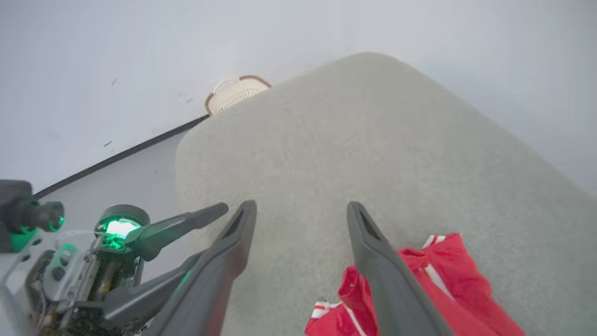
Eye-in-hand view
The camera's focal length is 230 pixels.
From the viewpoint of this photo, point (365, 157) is 0.333 m away.
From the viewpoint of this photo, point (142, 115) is 0.909 m away.
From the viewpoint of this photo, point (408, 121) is 0.369 m away.
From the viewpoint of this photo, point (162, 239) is 0.202 m away.
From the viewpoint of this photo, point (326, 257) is 0.264 m away.
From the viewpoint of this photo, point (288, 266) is 0.269 m away.
